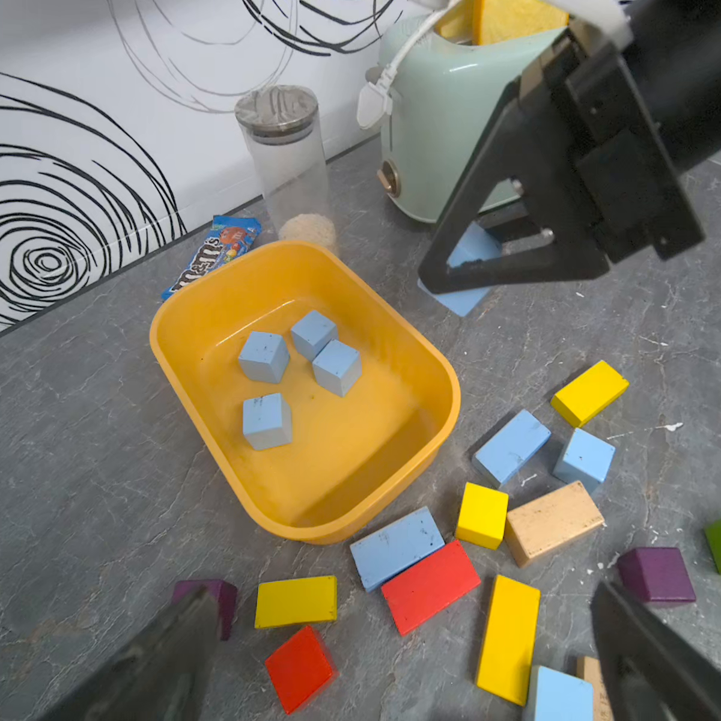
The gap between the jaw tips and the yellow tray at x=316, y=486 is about 0.230m.
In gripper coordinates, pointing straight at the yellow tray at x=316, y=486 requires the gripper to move down.
